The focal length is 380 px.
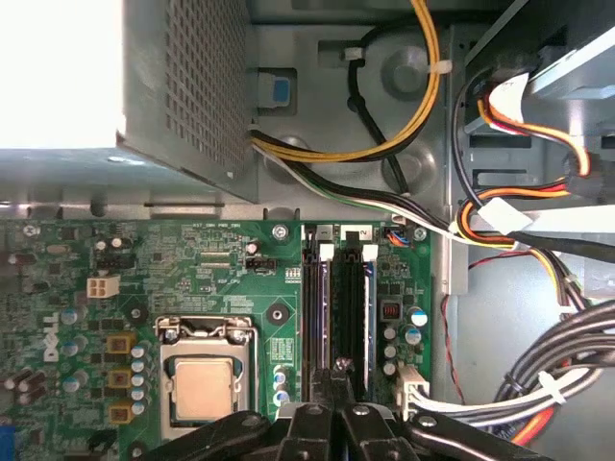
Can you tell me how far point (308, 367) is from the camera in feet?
0.59

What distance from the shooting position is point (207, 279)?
200mm

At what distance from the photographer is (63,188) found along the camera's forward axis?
0.13m

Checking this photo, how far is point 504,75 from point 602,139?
0.346ft

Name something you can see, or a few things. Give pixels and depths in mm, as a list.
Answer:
- processor socket [204,379]: 195 mm

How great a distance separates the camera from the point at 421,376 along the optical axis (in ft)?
0.64

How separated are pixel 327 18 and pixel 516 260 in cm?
16.8

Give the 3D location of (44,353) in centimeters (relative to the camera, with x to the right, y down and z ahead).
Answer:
(-14.0, 6.3, 20.1)

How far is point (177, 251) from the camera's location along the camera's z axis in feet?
0.66

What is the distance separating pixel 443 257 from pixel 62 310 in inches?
8.09

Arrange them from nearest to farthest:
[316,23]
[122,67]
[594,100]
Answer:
[122,67], [594,100], [316,23]

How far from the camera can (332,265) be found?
0.593 ft

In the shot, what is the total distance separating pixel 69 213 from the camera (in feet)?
0.67

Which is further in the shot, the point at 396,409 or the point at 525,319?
the point at 525,319

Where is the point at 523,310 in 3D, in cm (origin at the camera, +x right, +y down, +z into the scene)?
(12.2, 4.2, 21.3)

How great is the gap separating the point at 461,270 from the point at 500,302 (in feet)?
0.11

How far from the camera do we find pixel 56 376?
201mm
